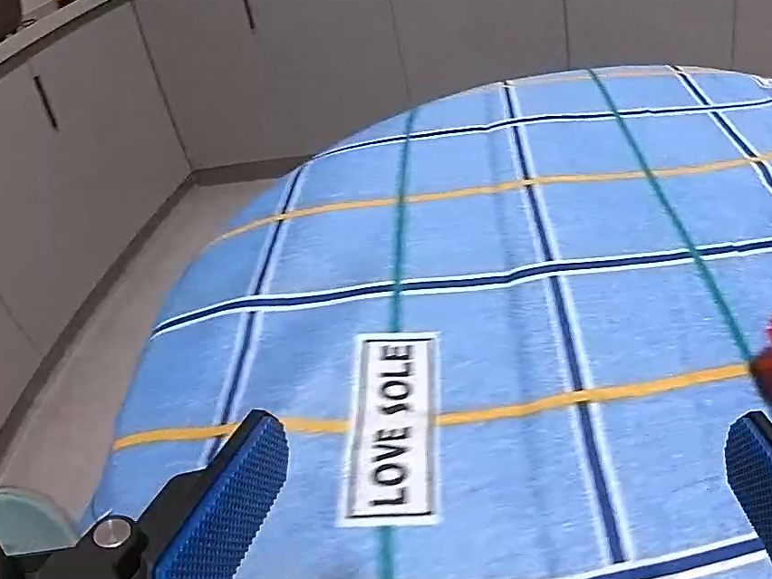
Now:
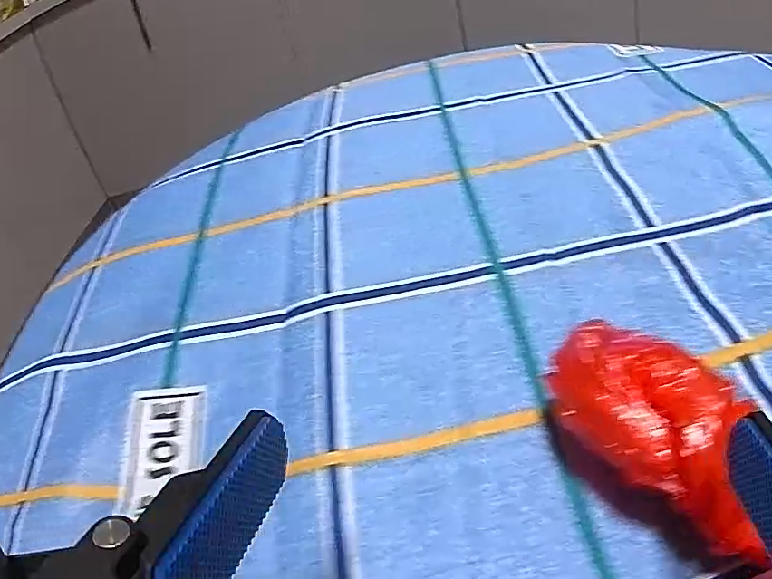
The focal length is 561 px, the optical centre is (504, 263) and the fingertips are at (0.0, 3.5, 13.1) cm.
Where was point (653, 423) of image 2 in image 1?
out of view
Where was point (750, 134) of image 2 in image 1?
out of view
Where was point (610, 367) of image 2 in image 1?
out of view
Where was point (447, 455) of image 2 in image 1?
[678, 396]
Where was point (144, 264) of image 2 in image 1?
[341, 221]
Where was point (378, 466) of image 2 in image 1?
[621, 403]
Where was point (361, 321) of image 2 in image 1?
[584, 286]
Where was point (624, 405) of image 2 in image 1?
out of view
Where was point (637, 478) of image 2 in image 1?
out of view
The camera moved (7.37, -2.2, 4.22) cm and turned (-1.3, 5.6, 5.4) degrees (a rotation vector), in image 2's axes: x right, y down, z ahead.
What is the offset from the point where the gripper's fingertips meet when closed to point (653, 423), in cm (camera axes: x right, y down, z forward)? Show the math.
Match in image 1: out of view, so can't triangulate
Depth by eye ≈ 14.1 cm
Right of the camera ≈ 4.0 cm
Down from the camera ≈ 4.3 cm
From the fingertips = (right, down, depth) - fingertips = (4.0, 4.3, 14.1) - (0.0, 3.5, 13.1) = (4.0, 0.8, 1.0) cm
Between the fingers? maybe
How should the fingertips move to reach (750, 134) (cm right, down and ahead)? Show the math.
Match in image 1: out of view, so can't triangulate
Depth by eye ≈ 28.9 cm
Right of the camera ≈ 13.9 cm
Down from the camera ≈ -7.3 cm
From the fingertips = (right, down, depth) - fingertips = (13.9, -7.3, 28.9) - (0.0, 3.5, 13.1) = (13.9, -10.8, 15.8) cm
Between the fingers? no
